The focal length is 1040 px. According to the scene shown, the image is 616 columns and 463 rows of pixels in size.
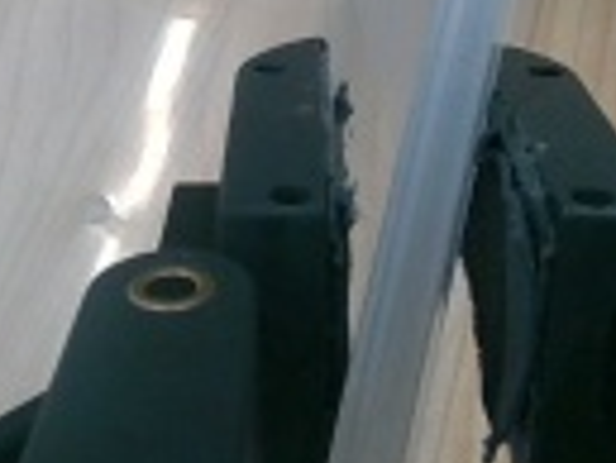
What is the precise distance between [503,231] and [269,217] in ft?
0.07

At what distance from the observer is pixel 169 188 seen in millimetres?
191

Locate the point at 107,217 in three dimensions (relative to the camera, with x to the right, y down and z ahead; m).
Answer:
(-0.037, -0.003, 0.192)

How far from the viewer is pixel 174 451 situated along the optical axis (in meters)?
0.06

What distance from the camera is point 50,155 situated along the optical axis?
0.20m

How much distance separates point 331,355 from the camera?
0.284 ft

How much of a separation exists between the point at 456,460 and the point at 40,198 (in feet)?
0.29

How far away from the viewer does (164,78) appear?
20.0 cm

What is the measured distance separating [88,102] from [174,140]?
0.02 m

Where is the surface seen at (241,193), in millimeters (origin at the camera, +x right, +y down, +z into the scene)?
(-5, -3, 86)

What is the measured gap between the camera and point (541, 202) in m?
0.08

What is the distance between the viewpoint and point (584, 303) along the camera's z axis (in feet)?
0.27

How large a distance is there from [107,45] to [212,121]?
0.03m

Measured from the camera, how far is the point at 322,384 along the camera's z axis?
0.09 meters

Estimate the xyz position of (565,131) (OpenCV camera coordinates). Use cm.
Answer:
(2.3, -0.9, 9.2)

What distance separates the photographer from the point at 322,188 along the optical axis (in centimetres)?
8.5
